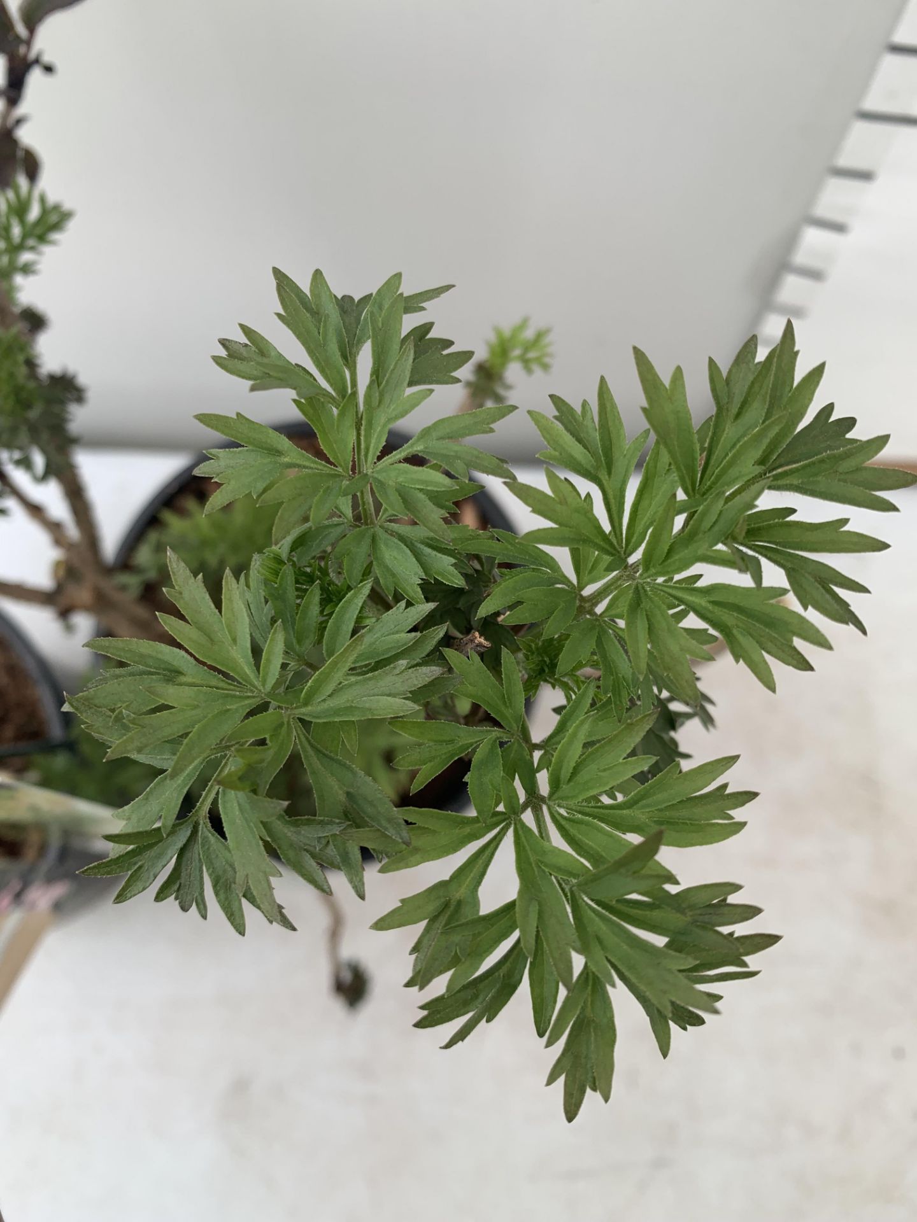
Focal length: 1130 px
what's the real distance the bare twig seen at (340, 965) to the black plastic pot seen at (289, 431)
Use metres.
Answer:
0.193 m
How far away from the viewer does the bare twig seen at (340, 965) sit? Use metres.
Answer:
0.411 m
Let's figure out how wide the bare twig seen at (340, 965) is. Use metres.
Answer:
0.009 m
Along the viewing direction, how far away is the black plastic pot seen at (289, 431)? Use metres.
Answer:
0.383 m
